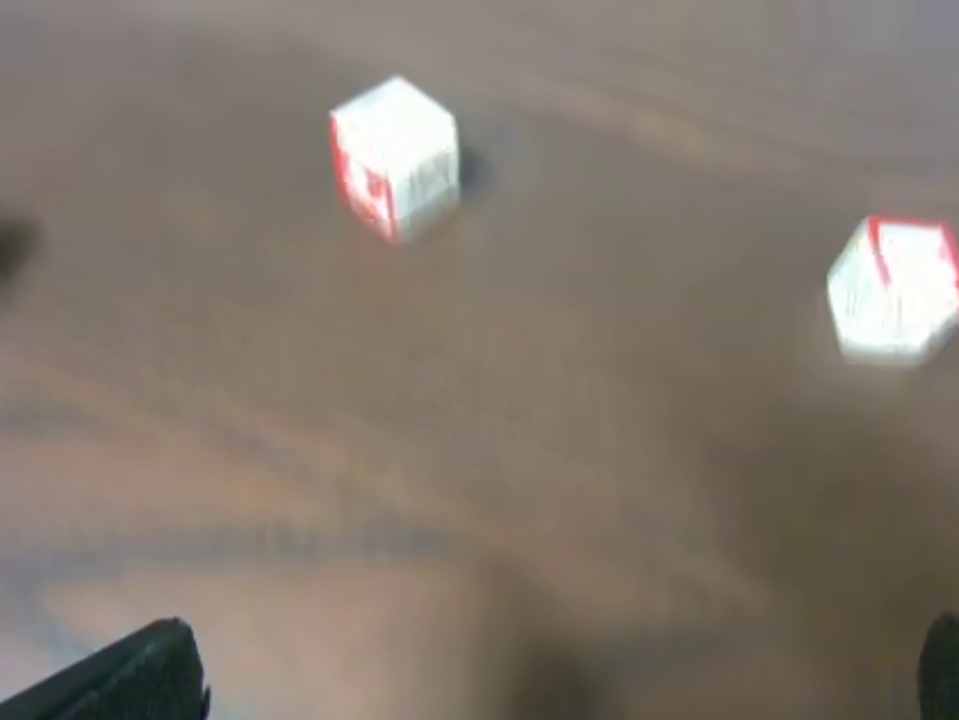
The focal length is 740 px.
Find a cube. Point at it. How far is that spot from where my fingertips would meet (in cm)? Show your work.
Where the fingertips would meet: at (547, 678), depth ~ 9.5 cm
Cube: at (397, 140), depth ~ 23.5 cm
Forward = object depth - fingertip depth = 23.5 - 9.5 = 14.0 cm
Right of the fingertips ~ -4.8 cm
Down from the fingertips ~ -12.0 cm
Straight-line distance = sqrt(forward**2 + right**2 + down**2) = sqrt(14.0**2 + (-4.8)**2 + (-12.0)**2) = 19.1 cm
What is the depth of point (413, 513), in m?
0.206
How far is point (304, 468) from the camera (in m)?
0.209
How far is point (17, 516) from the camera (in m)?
0.193
